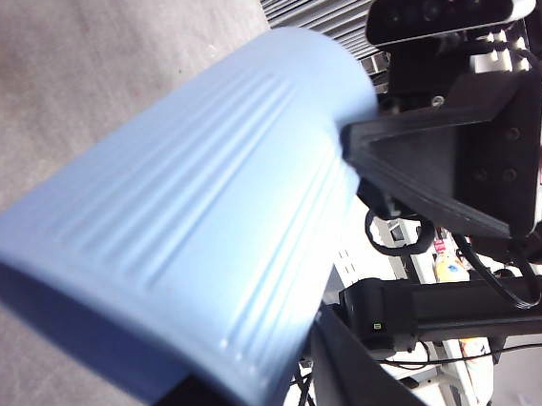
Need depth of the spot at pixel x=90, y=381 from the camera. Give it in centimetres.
Its depth is about 26.2 centimeters.
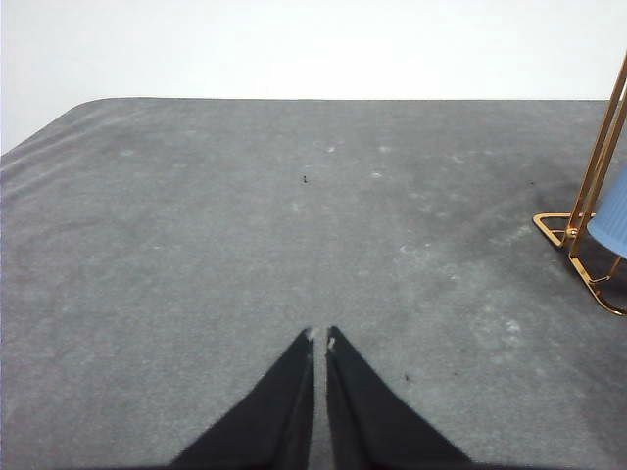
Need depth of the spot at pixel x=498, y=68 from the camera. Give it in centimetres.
Its depth is about 67.4 centimeters.
